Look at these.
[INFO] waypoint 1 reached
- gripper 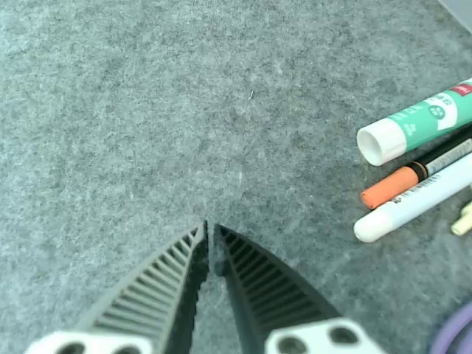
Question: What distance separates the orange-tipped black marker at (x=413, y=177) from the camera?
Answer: 6.1 in

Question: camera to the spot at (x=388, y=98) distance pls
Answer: 6.9 in

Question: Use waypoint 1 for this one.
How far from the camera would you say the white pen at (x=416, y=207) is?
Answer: 5.8 in

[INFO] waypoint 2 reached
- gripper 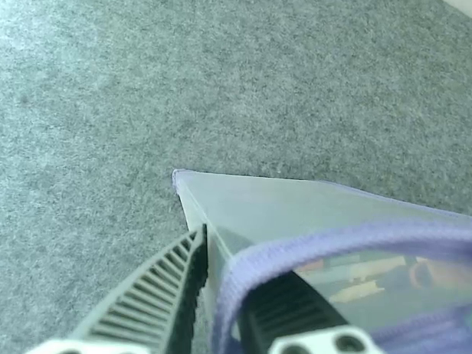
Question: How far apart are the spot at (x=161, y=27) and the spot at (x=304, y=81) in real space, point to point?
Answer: 5.5 in

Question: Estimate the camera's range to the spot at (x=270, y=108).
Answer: 12.5 in

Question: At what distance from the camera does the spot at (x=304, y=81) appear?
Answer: 13.1 in

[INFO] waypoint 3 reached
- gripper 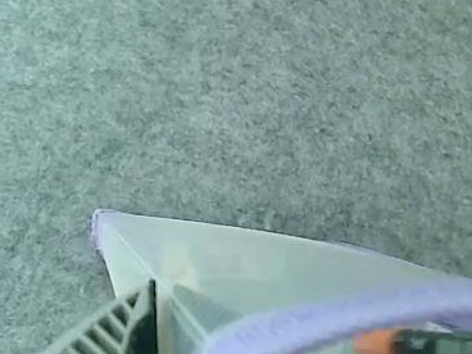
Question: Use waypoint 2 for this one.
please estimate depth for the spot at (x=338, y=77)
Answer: 13.4 in

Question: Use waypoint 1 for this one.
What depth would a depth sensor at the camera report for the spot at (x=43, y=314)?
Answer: 5.7 in

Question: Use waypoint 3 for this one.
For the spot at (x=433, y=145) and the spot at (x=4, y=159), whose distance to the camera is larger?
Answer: the spot at (x=433, y=145)

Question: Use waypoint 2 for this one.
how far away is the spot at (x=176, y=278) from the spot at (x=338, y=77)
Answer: 11.5 in

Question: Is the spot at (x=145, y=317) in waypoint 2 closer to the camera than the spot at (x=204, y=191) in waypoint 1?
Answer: yes

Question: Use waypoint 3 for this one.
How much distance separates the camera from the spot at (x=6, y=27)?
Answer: 11.5 in

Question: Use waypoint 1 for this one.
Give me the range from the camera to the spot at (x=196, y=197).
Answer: 6.3 in

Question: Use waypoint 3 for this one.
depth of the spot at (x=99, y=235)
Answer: 10.8 in

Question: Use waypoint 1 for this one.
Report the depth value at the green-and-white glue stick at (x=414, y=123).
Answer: 6.0 in

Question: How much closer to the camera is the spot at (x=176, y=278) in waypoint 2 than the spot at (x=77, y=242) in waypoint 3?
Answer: 6.4 in

